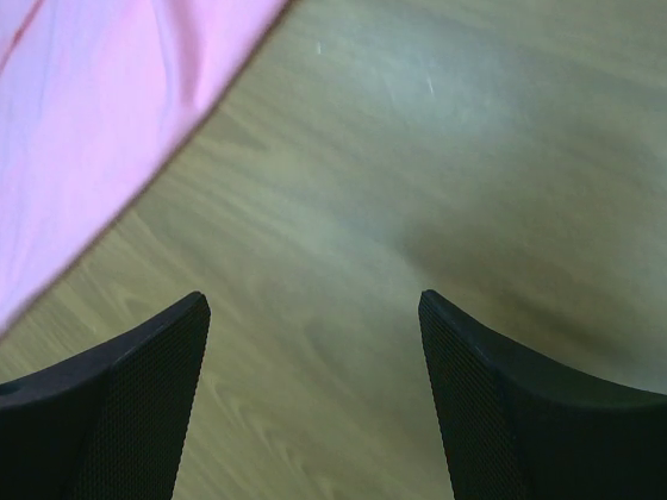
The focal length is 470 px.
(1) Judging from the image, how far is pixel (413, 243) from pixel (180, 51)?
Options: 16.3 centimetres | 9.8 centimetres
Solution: 16.3 centimetres
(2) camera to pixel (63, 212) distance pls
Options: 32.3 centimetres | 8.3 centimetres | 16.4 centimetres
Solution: 32.3 centimetres
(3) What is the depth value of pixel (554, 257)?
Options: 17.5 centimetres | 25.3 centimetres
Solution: 17.5 centimetres
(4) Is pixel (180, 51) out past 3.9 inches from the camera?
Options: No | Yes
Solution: Yes
